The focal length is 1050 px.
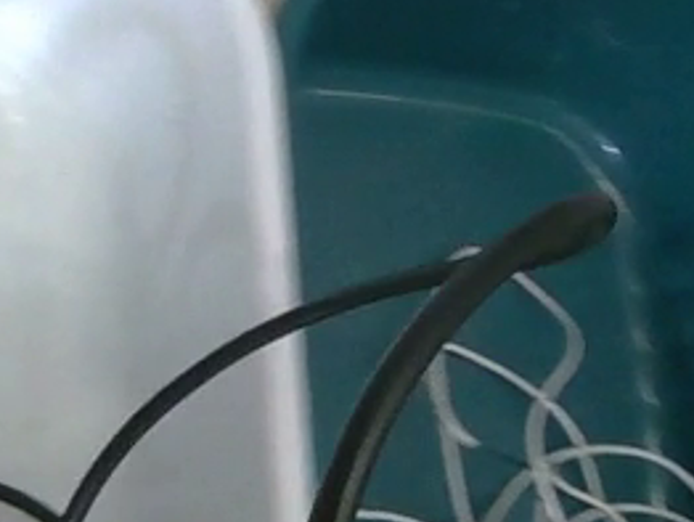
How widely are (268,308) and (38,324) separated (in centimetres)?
6.6

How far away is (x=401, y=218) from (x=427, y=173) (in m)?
0.016

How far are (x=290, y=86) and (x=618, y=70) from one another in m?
0.129

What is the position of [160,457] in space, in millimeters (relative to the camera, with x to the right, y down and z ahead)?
(-36, 38, 201)

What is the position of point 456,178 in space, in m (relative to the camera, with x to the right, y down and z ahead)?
(0.029, -0.022, 0.282)

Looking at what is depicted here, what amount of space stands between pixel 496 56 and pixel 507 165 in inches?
1.32

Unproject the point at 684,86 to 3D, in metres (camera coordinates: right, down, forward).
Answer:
(0.089, -0.046, 0.279)

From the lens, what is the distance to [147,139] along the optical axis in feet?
0.665

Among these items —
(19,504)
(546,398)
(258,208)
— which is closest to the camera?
(258,208)

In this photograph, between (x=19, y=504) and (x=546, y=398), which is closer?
(x=19, y=504)

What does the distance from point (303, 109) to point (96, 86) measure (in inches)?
2.57

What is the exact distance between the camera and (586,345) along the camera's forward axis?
11.51 inches

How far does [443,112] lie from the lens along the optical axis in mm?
283

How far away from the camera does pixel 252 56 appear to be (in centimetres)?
17.8

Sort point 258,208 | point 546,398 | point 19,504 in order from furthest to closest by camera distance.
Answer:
point 546,398, point 19,504, point 258,208

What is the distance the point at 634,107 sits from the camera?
292mm

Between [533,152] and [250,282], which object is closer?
[250,282]

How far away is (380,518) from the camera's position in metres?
0.244

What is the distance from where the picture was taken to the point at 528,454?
274 mm

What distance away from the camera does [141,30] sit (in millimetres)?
192

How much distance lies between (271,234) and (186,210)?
29mm

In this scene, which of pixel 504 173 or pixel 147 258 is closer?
pixel 147 258

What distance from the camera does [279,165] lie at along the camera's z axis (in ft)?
0.576
